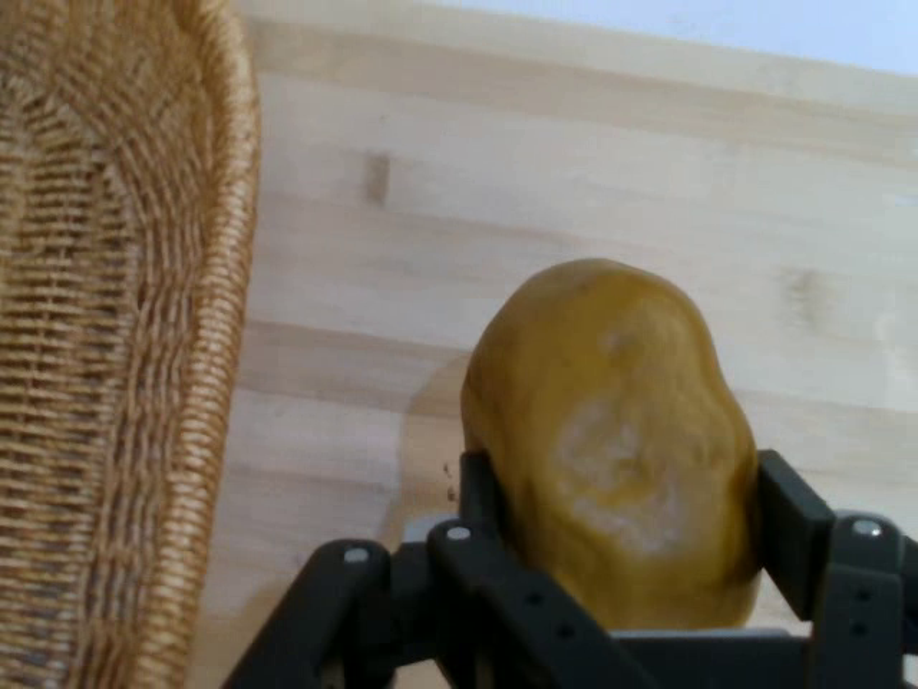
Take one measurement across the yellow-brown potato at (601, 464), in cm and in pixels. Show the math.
True span ≈ 4.7 cm
Opposite edges: (509, 504), (737, 406)
Apparent span = √((737 - 509)² + (504 - 406)²) = 248 px
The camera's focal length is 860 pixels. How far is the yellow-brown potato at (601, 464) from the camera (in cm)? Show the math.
Distance from the camera = focal length × true span / apparent span = 860 × 4.7 / 248 = 16.3 cm
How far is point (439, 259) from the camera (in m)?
0.292
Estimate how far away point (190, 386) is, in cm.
19.3
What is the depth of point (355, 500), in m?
0.259
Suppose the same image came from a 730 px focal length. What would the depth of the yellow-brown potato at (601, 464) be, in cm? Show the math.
Distance from the camera = focal length × true span / apparent span = 730 × 4.7 / 248 = 13.8 cm
